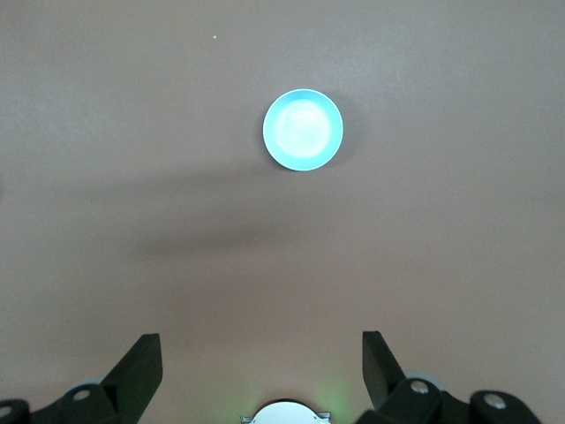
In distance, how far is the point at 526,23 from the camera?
0.499m

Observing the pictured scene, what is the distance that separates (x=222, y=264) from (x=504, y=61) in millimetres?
562

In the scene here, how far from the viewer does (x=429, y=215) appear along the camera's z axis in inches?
22.95

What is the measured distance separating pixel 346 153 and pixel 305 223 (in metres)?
0.138

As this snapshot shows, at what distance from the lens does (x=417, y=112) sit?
53.9 cm

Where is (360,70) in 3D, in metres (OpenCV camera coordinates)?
(0.117, -0.221, 0.525)

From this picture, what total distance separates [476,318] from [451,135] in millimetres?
345

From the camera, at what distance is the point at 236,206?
23.25 inches

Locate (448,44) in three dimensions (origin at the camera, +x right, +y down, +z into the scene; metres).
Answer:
(0.246, -0.254, 0.510)

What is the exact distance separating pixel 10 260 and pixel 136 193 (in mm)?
287

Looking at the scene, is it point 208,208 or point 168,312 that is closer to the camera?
point 208,208

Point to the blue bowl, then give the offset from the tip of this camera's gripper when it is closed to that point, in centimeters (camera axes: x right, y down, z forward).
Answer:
[304, 129], offset (4.2, -19.4, 38.3)

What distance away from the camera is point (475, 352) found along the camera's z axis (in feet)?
2.139

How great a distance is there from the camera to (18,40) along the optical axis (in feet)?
1.729

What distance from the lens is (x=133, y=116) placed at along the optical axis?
1.815ft

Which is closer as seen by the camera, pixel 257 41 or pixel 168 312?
pixel 257 41

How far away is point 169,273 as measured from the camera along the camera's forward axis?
629 mm
